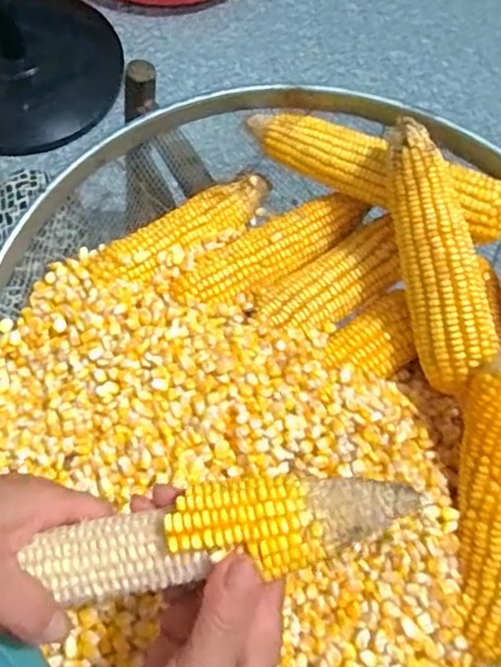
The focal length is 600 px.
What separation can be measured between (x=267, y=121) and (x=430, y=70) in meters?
0.707

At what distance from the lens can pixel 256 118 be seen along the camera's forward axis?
52.1 centimetres

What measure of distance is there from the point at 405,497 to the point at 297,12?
101.7 centimetres

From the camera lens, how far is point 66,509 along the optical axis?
0.316m

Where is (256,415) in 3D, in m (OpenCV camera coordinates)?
(0.001, 0.054, 0.445)

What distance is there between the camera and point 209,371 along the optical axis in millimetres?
453

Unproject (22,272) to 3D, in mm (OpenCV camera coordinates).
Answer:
(-188, -51, 472)

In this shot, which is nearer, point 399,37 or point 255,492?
point 255,492

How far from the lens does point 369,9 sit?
110.1cm

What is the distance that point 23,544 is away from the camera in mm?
298

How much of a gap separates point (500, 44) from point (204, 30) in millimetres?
545

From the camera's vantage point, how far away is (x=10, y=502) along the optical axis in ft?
0.987

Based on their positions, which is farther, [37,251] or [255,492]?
[37,251]

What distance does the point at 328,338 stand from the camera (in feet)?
1.677

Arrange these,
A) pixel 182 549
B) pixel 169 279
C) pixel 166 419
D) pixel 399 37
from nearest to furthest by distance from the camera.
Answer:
pixel 182 549
pixel 166 419
pixel 169 279
pixel 399 37

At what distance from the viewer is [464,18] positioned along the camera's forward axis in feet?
3.690

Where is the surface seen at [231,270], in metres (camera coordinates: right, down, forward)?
(-0.019, -0.056, 0.508)

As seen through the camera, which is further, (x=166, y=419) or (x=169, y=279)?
(x=169, y=279)

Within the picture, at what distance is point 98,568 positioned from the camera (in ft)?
0.991

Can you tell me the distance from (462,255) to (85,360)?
0.951ft

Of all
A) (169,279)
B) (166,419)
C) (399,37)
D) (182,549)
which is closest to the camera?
(182,549)

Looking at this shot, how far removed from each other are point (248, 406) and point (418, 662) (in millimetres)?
186

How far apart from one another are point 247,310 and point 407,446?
0.153 meters
